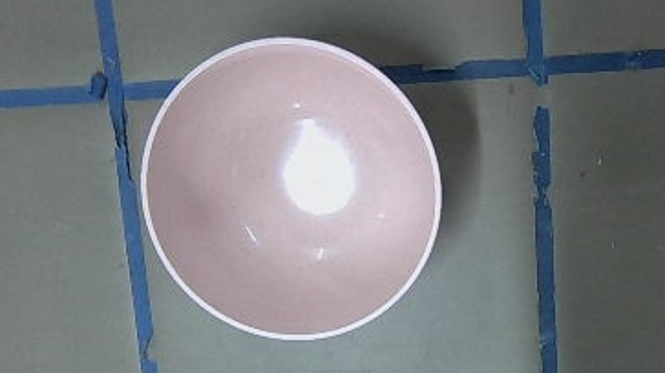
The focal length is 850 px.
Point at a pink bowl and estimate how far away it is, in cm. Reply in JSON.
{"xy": [293, 180], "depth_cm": 47.9}
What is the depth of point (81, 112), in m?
0.485
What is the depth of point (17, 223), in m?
0.499
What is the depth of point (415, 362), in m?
0.502
